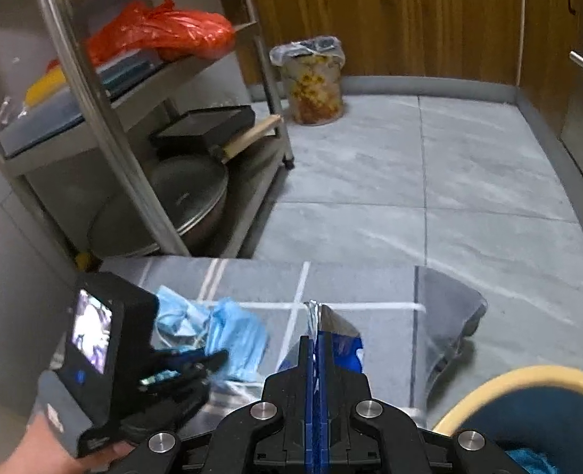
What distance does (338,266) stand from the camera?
396mm

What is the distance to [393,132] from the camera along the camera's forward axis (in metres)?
1.055

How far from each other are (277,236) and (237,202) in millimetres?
134

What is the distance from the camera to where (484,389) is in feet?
0.728

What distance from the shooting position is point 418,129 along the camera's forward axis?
1.048 m

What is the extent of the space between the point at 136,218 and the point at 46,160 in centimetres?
23.2

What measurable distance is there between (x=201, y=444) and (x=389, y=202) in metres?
0.801

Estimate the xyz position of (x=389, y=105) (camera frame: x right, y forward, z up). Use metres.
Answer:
(0.384, 1.211, 0.537)

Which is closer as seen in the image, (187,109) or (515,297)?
(515,297)

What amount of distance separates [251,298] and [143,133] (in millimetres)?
743

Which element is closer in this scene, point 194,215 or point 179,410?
point 179,410

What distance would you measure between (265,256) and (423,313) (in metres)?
0.485

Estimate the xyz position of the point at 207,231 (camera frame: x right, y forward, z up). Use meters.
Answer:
(-0.156, 0.599, 0.012)

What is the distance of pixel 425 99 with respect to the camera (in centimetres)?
121.8

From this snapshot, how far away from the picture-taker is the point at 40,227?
55.3cm

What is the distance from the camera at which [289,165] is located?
3.289 ft

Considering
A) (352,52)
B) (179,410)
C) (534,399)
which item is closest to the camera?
(179,410)

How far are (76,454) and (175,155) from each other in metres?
0.781

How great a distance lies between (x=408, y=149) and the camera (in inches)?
37.89

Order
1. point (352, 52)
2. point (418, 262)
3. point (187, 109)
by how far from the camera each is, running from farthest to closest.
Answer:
1. point (352, 52)
2. point (187, 109)
3. point (418, 262)

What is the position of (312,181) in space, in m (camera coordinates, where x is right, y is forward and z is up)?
(0.058, 0.937, 0.161)

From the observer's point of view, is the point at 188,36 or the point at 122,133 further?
the point at 188,36

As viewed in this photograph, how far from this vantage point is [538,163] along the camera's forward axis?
2.664 ft
